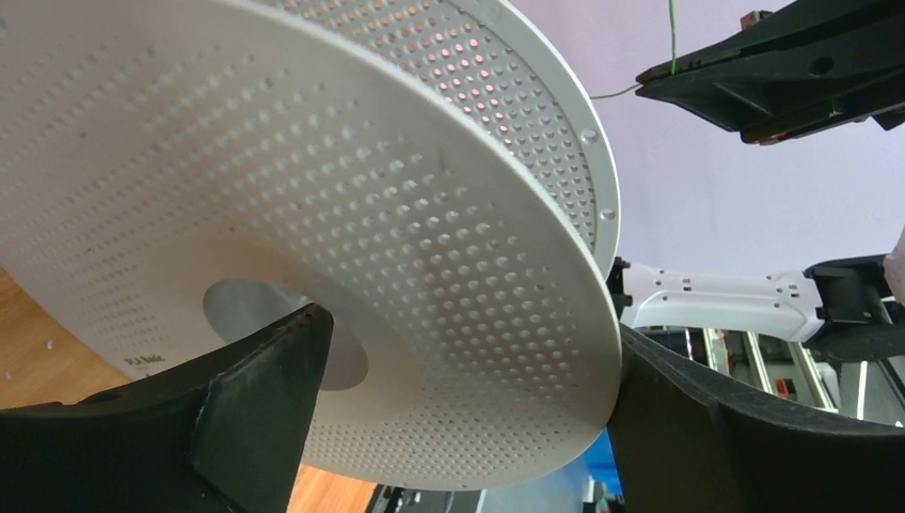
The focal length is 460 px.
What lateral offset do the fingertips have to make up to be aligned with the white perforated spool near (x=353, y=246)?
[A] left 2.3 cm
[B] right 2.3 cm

A

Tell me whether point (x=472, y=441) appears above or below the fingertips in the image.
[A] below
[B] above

A

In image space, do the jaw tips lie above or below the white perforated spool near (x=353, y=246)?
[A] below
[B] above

A

